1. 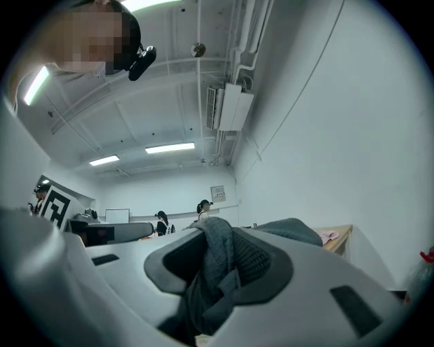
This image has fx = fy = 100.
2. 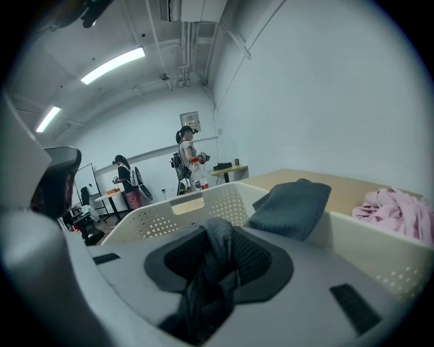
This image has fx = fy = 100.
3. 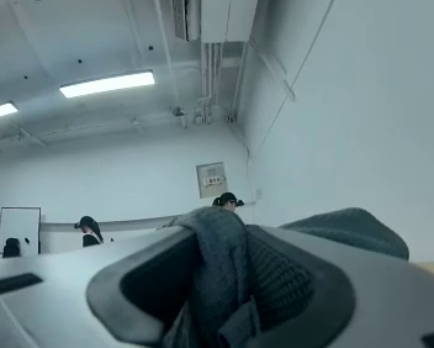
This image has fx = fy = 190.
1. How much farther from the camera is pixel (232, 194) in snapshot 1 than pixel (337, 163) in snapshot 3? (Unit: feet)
7.9 feet
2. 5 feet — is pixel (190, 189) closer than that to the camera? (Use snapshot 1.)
no
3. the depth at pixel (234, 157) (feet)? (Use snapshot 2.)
approximately 6.8 feet
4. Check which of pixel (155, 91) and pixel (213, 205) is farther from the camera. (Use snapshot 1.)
pixel (213, 205)
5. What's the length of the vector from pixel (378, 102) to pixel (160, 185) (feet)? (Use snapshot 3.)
approximately 9.9 feet
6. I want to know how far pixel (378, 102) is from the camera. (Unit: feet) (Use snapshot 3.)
approximately 2.2 feet
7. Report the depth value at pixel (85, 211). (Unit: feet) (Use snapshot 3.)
approximately 9.6 feet
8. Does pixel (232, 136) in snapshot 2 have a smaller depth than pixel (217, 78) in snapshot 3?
yes
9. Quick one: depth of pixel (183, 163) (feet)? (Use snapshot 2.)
approximately 4.9 feet
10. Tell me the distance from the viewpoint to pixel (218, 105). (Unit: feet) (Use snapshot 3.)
approximately 10.0 feet
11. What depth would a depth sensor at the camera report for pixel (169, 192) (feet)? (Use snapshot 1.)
approximately 11.1 feet
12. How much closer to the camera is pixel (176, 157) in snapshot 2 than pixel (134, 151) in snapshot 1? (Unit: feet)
4.2 feet
